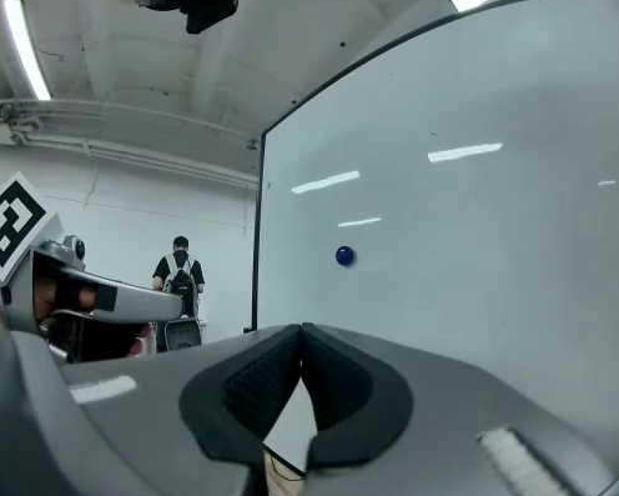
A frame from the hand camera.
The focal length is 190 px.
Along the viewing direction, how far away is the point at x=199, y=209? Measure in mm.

2569 mm

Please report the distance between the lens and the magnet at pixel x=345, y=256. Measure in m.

0.287 m

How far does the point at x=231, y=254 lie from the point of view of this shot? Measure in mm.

2779 mm

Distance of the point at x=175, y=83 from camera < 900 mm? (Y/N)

N

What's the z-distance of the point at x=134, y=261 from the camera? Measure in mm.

1947 mm

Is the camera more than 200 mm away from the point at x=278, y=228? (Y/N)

Y

